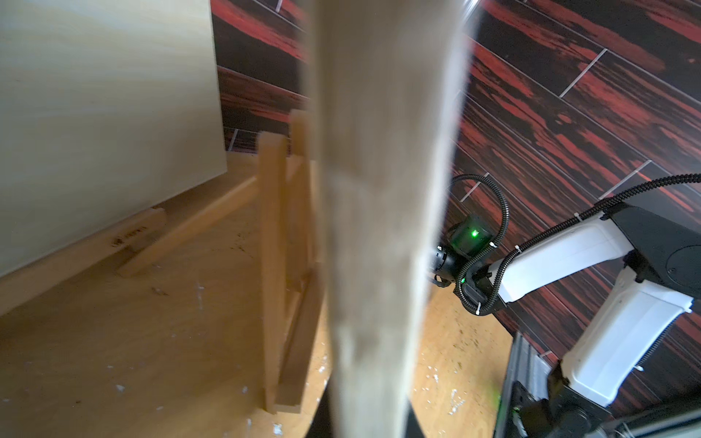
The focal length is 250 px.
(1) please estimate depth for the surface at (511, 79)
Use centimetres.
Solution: 63.8 centimeters
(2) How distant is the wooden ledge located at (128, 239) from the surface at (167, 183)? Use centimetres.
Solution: 8.5 centimeters
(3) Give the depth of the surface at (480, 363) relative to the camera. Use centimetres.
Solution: 52.4 centimeters
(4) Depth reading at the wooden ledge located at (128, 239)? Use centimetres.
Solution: 26.3 centimeters
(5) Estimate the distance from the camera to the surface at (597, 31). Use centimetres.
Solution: 53.3 centimeters
